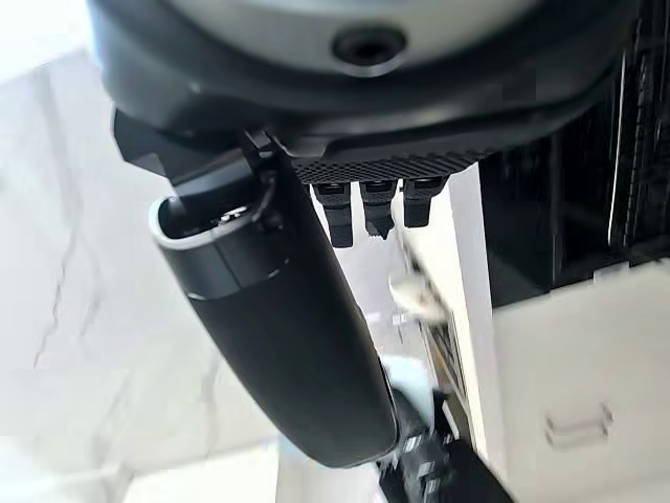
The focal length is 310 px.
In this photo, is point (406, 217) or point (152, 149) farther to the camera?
point (406, 217)

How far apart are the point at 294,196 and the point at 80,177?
996 mm

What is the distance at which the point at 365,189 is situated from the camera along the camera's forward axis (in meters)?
0.141

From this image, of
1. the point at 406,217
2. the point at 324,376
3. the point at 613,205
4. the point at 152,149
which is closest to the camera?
the point at 152,149

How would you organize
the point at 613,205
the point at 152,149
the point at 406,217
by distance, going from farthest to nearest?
the point at 613,205 → the point at 406,217 → the point at 152,149

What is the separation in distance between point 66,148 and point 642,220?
3.859 feet

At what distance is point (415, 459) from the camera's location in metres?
0.262

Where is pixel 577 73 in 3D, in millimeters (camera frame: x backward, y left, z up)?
(-46, -35, 27)

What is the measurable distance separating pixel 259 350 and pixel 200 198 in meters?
0.034

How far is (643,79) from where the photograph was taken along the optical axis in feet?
1.270

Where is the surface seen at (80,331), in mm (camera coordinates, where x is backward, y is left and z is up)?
(-986, 803, -218)

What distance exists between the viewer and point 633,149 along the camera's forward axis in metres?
0.429

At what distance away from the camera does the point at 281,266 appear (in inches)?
2.43

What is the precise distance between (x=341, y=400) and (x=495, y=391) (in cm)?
66.9

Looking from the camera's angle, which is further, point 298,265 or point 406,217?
point 406,217

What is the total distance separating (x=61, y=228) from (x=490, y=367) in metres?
1.096

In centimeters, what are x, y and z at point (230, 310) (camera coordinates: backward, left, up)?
(-6.4, 2.1, -1.0)

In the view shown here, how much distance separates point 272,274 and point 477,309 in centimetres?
51.7

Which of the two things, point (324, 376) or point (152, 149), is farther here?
point (324, 376)

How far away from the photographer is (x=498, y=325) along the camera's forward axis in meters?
0.545

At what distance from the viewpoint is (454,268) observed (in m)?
0.464

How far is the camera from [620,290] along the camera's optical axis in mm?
537

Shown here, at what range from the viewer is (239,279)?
0.198 feet
